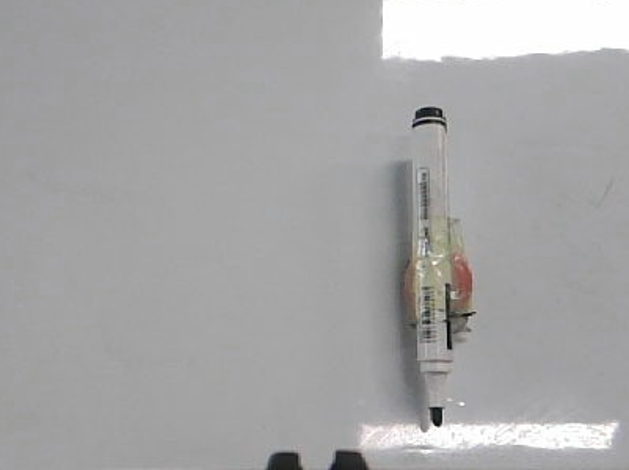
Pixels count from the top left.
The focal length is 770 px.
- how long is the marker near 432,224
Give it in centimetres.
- The length of the marker near 432,224 is about 13.7 centimetres.
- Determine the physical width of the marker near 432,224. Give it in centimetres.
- The width of the marker near 432,224 is 1.7 centimetres.
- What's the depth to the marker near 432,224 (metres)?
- The marker near 432,224 appears at a camera distance of 0.326 metres.
